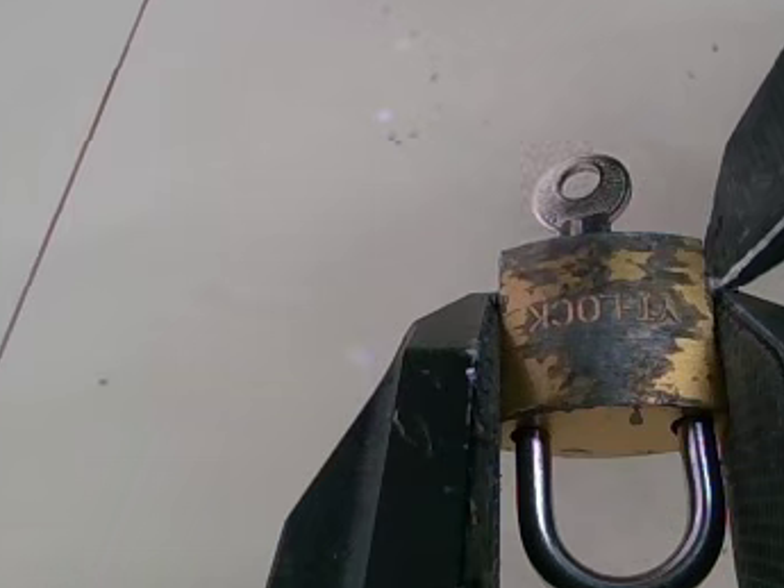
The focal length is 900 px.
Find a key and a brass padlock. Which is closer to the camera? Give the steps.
Key: pixel (580, 194), depth ≈ 11.2 cm
Brass padlock: pixel (603, 346), depth ≈ 9.2 cm
Compare the depths: 9.2 < 11.2
Answer: brass padlock
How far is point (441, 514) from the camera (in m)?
0.064
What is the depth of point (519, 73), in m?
0.291
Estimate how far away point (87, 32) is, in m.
0.334
